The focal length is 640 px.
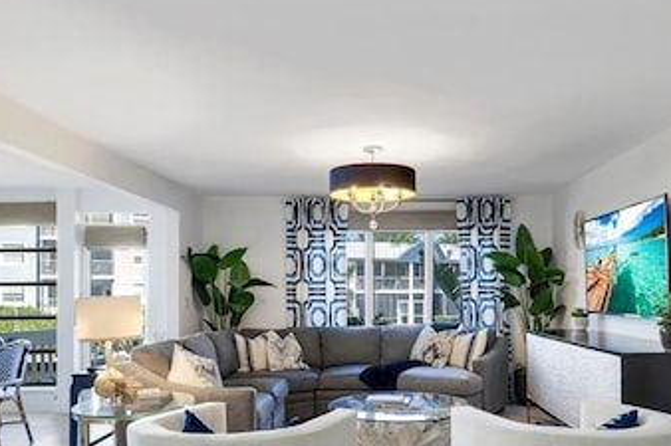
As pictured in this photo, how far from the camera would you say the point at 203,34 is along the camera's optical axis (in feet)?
9.38

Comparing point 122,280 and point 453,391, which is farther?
point 122,280

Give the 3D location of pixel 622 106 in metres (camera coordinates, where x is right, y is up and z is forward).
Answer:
(1.68, 0.67, 3.77)

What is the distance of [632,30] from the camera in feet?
8.91

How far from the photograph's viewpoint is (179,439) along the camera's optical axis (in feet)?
7.04

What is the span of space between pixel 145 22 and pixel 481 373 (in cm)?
425

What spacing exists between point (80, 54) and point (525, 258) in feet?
15.2

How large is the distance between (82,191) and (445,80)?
4.85 m

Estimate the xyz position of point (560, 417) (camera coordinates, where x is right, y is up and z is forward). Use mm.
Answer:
(1741, -1501, 4734)

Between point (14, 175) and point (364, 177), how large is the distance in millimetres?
3653

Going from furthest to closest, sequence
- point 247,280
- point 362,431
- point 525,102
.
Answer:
point 247,280 > point 362,431 > point 525,102

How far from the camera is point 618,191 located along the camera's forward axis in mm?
5098

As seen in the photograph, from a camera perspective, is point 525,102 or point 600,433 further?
point 525,102

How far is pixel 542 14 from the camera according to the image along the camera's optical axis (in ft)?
8.50

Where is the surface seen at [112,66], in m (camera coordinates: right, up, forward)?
(-1.06, 0.73, 3.27)

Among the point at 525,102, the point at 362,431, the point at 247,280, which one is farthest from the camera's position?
the point at 247,280

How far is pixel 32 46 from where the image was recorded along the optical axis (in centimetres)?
305

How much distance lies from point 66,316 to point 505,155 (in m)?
4.66

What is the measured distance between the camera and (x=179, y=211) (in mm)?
6575

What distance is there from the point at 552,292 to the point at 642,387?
2980mm

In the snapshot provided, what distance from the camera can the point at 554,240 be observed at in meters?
6.85

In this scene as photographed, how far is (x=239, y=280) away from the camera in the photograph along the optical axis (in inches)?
273

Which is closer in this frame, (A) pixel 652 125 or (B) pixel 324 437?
(B) pixel 324 437
